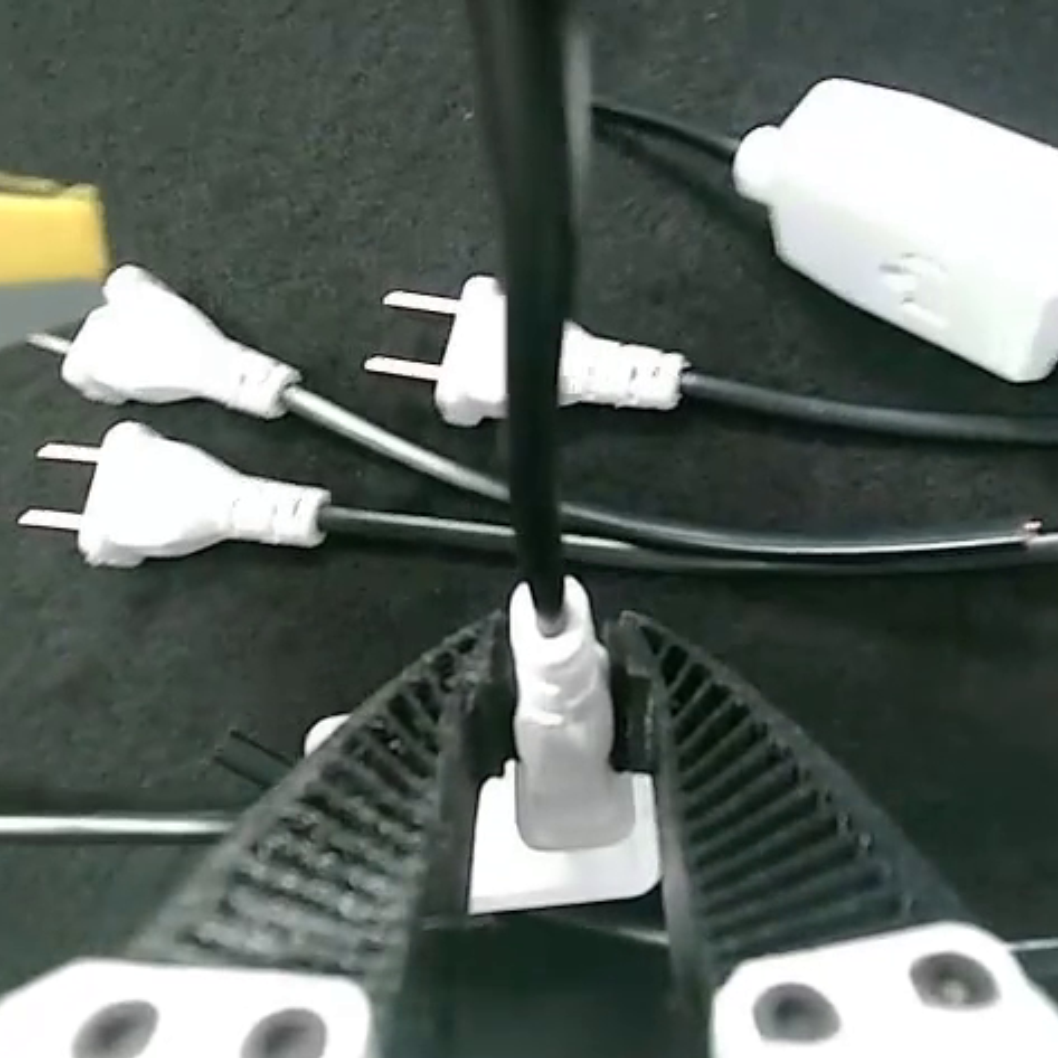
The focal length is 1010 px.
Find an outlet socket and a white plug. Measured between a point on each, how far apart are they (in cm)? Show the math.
Outlet socket: pixel (495, 875), depth ≈ 13.4 cm
White plug: pixel (551, 737), depth ≈ 11.9 cm
Gap across the image ≈ 2.3 cm
Depth gap = 13.4 - 11.9 = 1.5 cm
Total distance = sqrt(gap across the image^2 + depth gap^2) = sqrt(2.3^2 + 1.5^2) = 2.7 cm
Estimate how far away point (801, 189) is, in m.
0.150
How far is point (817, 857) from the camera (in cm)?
9.0
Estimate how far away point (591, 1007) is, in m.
0.147
